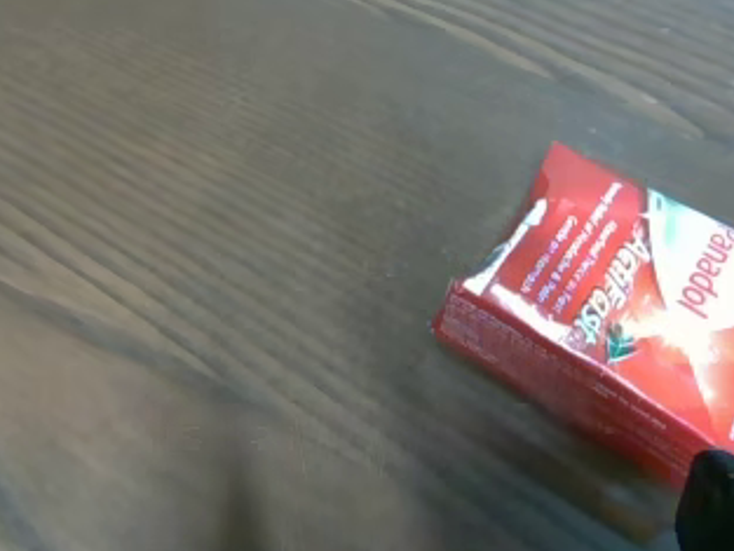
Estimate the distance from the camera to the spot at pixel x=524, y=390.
229 millimeters
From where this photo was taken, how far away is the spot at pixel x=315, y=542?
204 millimeters
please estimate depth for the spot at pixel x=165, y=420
219 millimeters
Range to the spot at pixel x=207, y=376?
227 millimeters
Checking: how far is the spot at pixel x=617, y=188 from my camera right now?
230 millimeters
